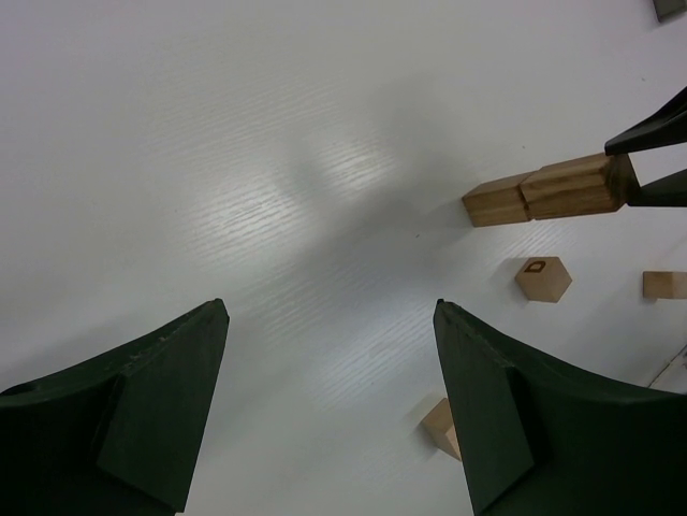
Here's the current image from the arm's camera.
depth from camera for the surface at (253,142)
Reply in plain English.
The depth is 11.0 inches.
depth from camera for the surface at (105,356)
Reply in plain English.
The depth is 3.7 inches.
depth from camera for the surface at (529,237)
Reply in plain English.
The depth is 15.5 inches.
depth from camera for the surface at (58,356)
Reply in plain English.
The depth is 9.0 inches.
